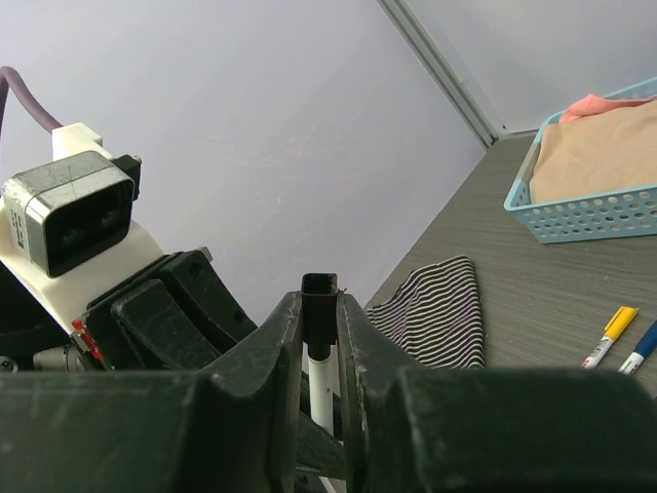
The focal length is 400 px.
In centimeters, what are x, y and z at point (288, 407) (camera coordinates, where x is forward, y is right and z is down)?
(8.7, -0.7, 3.4)

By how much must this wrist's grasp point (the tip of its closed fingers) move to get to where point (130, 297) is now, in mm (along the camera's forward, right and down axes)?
(19, -79, 2)

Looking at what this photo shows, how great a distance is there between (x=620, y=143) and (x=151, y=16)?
0.709 m

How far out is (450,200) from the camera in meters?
0.836

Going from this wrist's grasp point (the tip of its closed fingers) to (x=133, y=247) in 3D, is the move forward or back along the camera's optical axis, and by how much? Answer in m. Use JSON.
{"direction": "forward", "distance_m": 0.046}

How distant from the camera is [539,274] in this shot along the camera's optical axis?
54.1 cm

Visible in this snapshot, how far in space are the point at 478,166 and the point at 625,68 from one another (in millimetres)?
296

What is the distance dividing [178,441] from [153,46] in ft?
2.486

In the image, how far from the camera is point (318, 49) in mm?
755

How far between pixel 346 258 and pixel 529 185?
375 millimetres

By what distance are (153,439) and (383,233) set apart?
2.748 feet

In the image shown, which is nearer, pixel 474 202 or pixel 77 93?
pixel 77 93

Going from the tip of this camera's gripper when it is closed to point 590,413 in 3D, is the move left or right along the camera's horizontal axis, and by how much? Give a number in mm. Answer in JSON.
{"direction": "right", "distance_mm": 24}

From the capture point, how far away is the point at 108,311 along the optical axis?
0.543ft

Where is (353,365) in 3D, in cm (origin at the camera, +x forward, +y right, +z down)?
(8.1, 0.6, 2.3)

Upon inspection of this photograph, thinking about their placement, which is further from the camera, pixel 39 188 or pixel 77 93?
pixel 77 93

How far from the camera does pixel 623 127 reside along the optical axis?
0.507 m

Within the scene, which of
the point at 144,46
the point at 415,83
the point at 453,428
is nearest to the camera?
the point at 453,428

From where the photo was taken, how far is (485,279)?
608 millimetres

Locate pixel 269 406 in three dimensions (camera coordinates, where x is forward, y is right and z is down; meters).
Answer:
(0.061, -0.008, 0.023)

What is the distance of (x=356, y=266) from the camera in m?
0.842

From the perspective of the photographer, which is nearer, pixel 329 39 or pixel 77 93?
pixel 77 93

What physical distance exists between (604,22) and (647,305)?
417mm

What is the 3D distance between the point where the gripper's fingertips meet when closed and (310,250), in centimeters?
65.2

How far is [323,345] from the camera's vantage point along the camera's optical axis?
0.142 m

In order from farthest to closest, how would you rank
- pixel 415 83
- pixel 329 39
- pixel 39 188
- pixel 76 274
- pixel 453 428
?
pixel 415 83, pixel 329 39, pixel 76 274, pixel 39 188, pixel 453 428

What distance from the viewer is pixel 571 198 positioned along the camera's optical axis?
47.8cm
